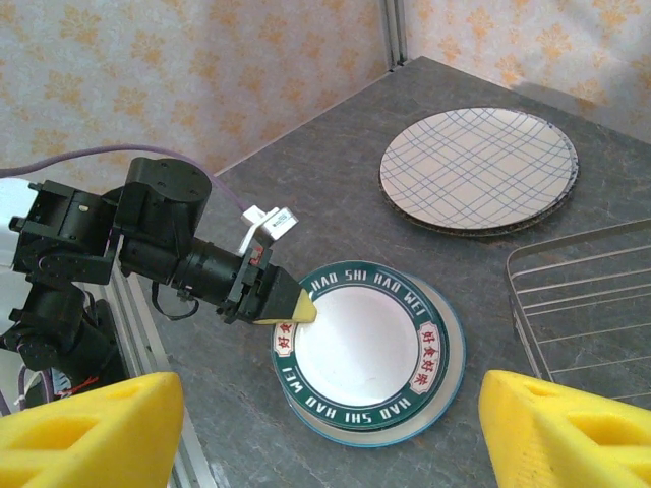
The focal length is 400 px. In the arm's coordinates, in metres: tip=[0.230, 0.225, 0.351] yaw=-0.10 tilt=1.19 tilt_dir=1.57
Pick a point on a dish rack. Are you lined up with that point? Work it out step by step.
Dish rack: pixel (580, 287)
Spot straight below the gripper: below the image
Gap right in the image ≈ 0.212 m
Gap up in the image ≈ 0.220 m
Image right, in the arm's axes = (cos(yaw), sin(yaw)) = (cos(-0.10), sin(-0.10)) = (0.995, -0.100)
Image up, in the arm's axes = (-sin(yaw), cos(yaw)) = (0.100, 0.995)
Move = gap right × image right + gap up × image up = 0.212 × (0.995, -0.100) + 0.220 × (0.100, 0.995) = (0.233, 0.198) m
Target = tip + move = (0.230, 0.225) + (0.233, 0.198) = (0.463, 0.423) m
Length of the move = √(0.233² + 0.198²) = 0.306 m
Lined up (within 0.02 m)? 0.306 ≥ 0.02, so no
